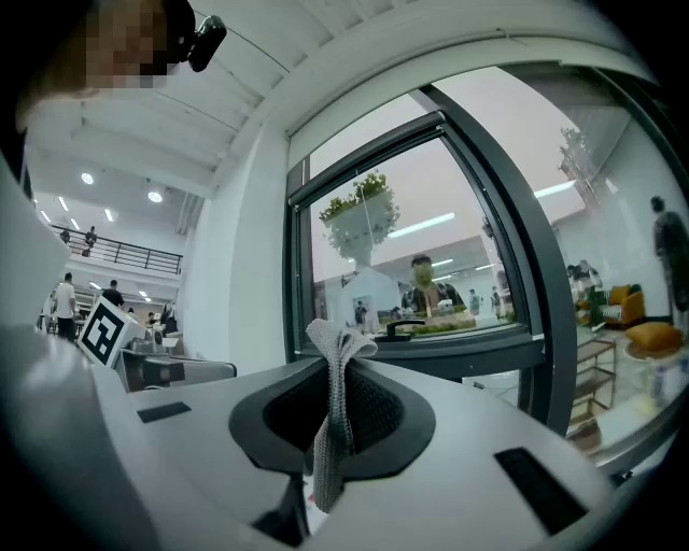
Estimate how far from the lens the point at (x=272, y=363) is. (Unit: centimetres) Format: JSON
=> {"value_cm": 59.4}
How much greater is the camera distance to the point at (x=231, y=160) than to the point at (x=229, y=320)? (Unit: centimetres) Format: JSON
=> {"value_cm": 64.8}
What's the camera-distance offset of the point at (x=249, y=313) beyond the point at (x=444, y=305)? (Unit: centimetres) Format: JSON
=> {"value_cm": 11.0}
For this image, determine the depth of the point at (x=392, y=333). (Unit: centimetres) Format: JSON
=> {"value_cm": 49.2}
